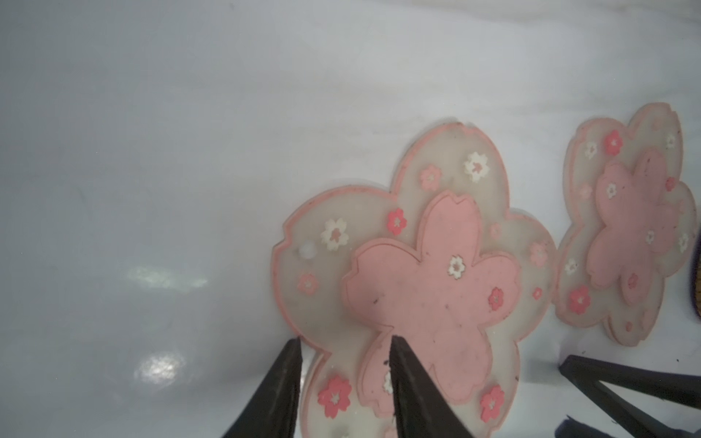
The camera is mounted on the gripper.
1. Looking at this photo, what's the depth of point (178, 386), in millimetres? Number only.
84
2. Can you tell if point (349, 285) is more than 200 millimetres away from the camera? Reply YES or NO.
NO
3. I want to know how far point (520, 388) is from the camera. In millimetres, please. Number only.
139
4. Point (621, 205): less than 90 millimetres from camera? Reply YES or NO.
NO
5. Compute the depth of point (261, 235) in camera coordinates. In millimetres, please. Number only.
89
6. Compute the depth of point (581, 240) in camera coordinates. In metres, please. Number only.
0.145
